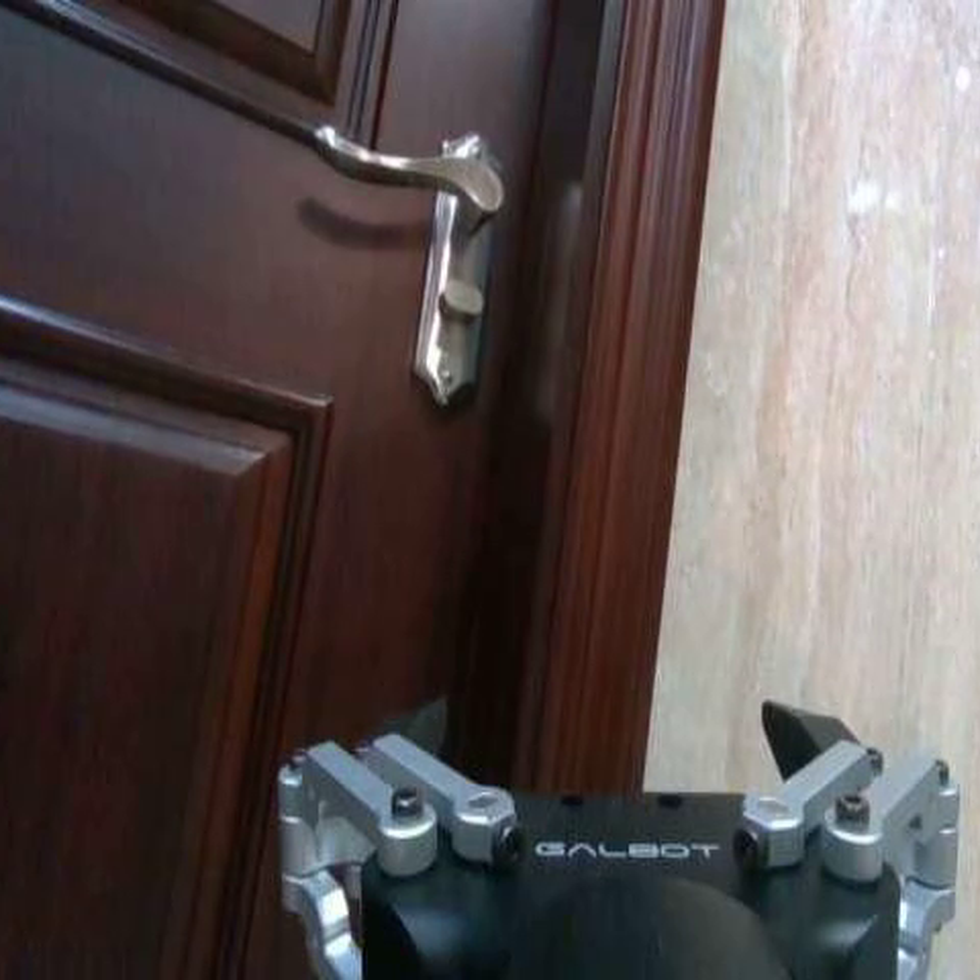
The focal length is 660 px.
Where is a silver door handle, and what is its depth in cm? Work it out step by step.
Location: (466, 178)
Opposite edges: (314, 134), (504, 198)
Size in the image = sqrt((504 - 314)**2 + (198 - 134)**2) = 200 px
Real size ~ 11.7 cm
Depth = focal length * real size / size in the image = 660 * 11.7 / 200 = 38.6 cm
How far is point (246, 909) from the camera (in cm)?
39.5
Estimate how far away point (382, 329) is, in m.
0.438
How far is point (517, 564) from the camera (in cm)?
40.9
